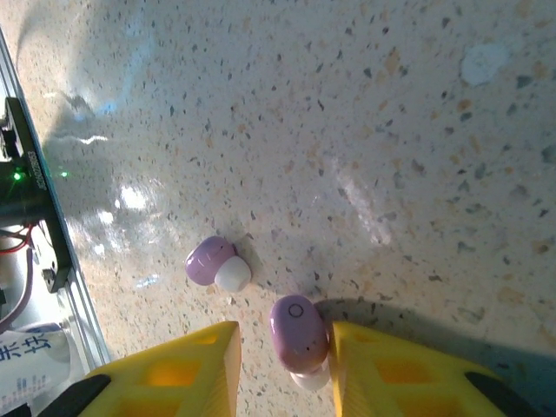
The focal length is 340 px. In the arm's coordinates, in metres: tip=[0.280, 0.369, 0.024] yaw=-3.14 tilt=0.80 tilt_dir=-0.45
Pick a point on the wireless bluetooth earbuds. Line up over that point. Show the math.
Wireless bluetooth earbuds: at (298, 332)
Where the gripper would land: (284, 338)
Error right in the picture ≈ 0.003 m
Error up in the picture ≈ 0.002 m
Picture right, in the arm's axes = (cos(yaw), sin(yaw)) = (cos(-3.14), sin(-3.14)) = (-1.000, -0.002)
Picture up, in the arm's axes = (-sin(yaw), cos(yaw)) = (0.002, -1.000)
Move = error right × picture right + error up × picture up = 0.003 × (-1.000, -0.002) + 0.002 × (0.002, -1.000) = (-0.003, -0.002) m
Target = tip + move = (0.280, 0.369) + (-0.003, -0.002) = (0.277, 0.367) m
Distance to move = √((-0.003)² + (-0.002)²) = 0.004 m
Already lined up (within 0.02 m)? 0.004 < 0.02, so yes
